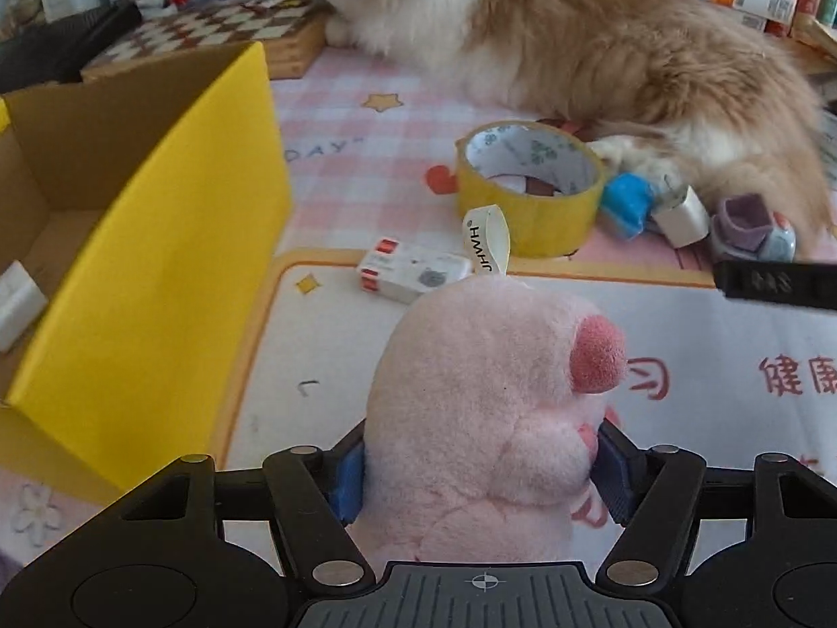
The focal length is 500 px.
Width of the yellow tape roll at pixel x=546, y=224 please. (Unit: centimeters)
8.1 cm
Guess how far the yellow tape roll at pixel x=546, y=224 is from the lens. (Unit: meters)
0.270 m
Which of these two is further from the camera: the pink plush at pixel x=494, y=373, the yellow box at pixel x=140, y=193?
the yellow box
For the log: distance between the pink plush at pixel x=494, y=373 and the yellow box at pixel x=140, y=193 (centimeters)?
13.5 cm
